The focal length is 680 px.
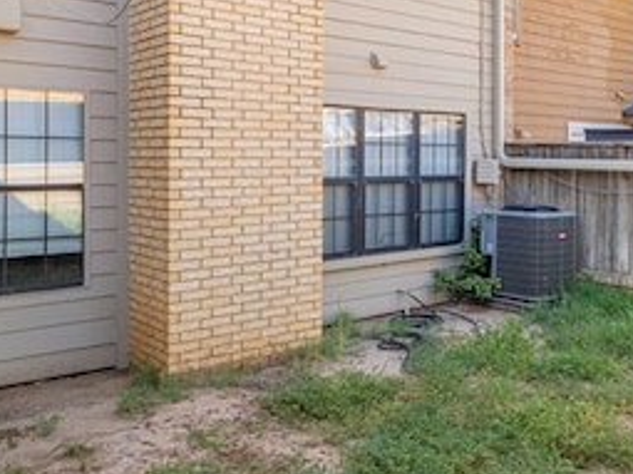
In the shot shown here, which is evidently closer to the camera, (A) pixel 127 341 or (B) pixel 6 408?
(B) pixel 6 408

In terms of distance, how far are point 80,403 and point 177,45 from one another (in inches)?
102

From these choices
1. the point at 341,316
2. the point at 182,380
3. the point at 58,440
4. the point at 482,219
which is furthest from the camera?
the point at 482,219

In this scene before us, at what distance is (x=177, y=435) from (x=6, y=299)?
5.88 ft

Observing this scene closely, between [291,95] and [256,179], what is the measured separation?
79cm

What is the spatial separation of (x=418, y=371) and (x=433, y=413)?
37.5 inches

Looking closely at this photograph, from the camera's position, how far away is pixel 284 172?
572 cm

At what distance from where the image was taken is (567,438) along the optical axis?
3890 millimetres

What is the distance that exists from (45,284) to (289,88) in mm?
2439

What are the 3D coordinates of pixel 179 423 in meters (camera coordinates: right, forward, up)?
(-0.84, 4.45, -1.14)

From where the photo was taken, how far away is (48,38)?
5.07m

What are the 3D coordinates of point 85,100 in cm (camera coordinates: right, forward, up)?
(-177, 529, 108)

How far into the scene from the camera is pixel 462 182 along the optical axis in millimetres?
8020

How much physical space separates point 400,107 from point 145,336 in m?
3.61

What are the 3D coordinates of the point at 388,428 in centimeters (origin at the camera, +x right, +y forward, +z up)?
(44, 414, -111)

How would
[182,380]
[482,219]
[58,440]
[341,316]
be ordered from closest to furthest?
[58,440] < [182,380] < [341,316] < [482,219]

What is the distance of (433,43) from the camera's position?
749 centimetres

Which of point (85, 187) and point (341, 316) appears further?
point (341, 316)

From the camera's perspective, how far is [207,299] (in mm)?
5344

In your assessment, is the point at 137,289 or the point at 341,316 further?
the point at 341,316

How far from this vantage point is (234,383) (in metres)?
5.16

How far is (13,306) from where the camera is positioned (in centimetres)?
512

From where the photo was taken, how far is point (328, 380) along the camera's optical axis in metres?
4.92
